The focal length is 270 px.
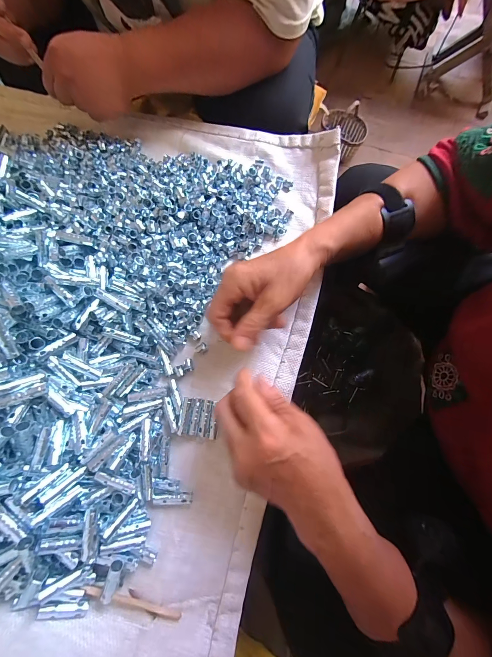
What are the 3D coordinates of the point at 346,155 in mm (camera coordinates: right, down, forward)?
(342, -592, 929)

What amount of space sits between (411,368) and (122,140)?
0.69 metres

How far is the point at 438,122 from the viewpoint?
1065 millimetres

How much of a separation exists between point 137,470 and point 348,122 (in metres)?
1.22

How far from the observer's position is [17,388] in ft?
0.78

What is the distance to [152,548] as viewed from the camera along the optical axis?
0.26m

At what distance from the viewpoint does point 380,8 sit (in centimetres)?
90.0

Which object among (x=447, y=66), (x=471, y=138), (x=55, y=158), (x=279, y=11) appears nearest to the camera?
(x=471, y=138)

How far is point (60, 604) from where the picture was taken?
0.788 ft

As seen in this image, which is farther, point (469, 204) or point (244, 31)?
point (244, 31)

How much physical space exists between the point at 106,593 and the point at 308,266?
34.3cm

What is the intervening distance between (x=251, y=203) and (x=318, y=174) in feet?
0.34

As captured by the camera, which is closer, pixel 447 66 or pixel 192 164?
pixel 192 164

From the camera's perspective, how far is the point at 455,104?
1066 millimetres

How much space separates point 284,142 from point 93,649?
0.60 metres

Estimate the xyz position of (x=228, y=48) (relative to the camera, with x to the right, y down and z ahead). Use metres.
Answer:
(-0.022, -0.358, 0.348)

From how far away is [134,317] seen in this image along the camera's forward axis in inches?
11.97

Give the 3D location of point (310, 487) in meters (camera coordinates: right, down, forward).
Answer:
(0.047, 0.116, 0.199)

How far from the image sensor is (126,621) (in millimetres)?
252

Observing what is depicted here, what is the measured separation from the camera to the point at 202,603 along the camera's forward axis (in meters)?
0.26

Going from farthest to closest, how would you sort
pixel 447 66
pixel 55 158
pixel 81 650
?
pixel 447 66
pixel 55 158
pixel 81 650

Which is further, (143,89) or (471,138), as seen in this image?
(143,89)

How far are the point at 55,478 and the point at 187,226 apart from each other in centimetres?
28.7
